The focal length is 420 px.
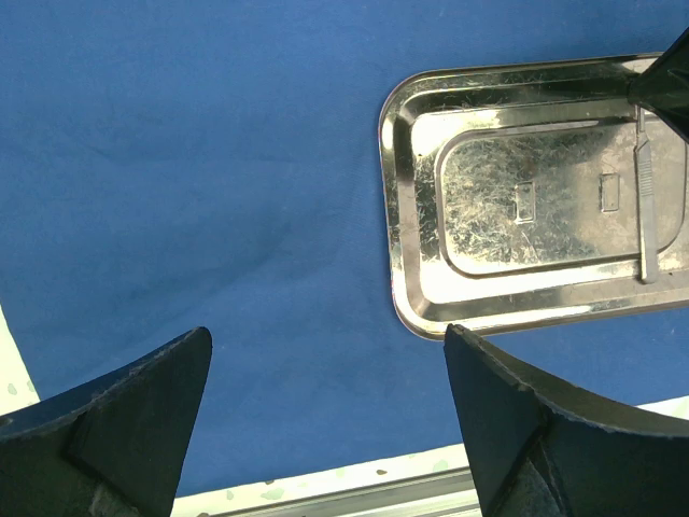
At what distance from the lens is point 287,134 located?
24.4 centimetres

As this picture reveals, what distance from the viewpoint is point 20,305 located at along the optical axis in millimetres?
250

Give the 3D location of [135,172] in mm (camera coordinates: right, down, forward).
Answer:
(-125, -51, 240)

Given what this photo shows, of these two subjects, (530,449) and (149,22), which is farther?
(149,22)

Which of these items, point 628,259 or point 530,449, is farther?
point 628,259

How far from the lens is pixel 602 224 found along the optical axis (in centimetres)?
27.8

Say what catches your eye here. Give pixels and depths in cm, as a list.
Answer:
- tray (398, 214): 26.1 cm
- cloth (215, 162): 24.3 cm

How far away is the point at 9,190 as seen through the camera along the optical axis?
0.235 m

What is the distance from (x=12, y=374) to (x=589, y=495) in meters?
0.322

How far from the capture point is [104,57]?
226 mm

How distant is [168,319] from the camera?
261 mm

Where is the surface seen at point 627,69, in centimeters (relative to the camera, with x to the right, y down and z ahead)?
(17.0, -11.9, 25.6)

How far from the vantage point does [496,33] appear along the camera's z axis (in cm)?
24.5

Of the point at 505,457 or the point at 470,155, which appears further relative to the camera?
the point at 470,155

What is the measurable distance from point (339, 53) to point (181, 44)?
0.087m

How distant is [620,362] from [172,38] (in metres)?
0.360

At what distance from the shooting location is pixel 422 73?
242mm

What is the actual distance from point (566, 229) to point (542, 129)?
68 millimetres
